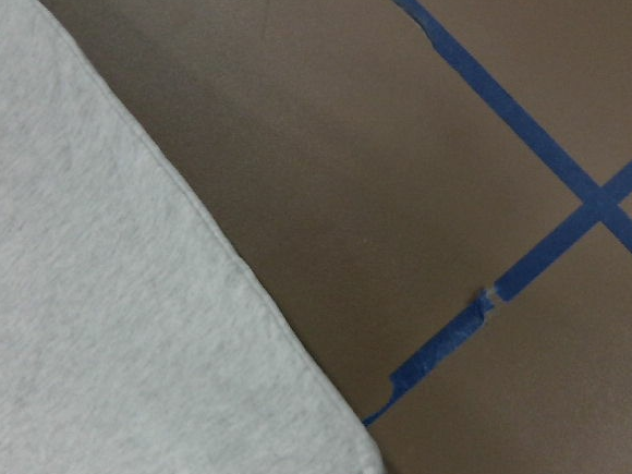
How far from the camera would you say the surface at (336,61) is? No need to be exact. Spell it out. twenty-three centimetres
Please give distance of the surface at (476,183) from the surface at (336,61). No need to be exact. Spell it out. nine centimetres
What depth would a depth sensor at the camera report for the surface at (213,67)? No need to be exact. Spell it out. twenty-four centimetres
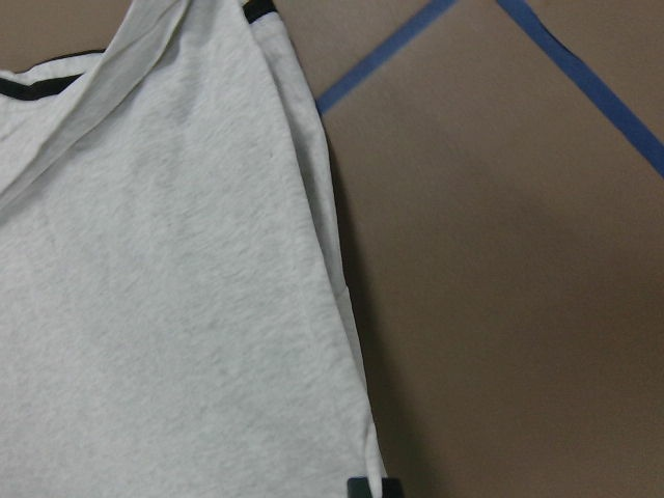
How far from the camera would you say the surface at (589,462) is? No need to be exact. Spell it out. twenty-two centimetres
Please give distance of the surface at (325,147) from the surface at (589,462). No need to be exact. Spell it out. twenty centimetres
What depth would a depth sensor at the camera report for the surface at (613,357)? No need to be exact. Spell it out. twenty-two centimetres
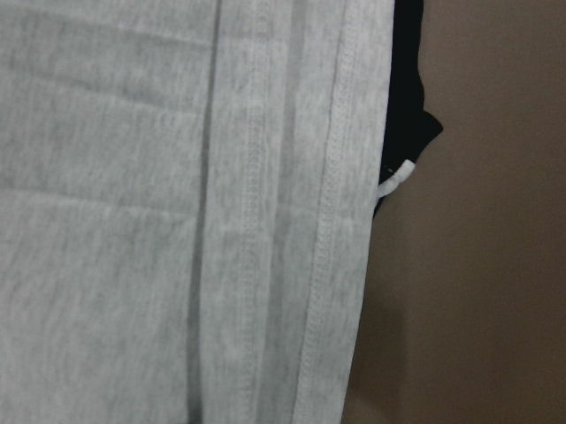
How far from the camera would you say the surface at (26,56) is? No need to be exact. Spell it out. fifteen centimetres
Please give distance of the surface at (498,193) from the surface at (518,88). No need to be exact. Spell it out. five centimetres
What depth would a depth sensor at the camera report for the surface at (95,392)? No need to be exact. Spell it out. fourteen centimetres
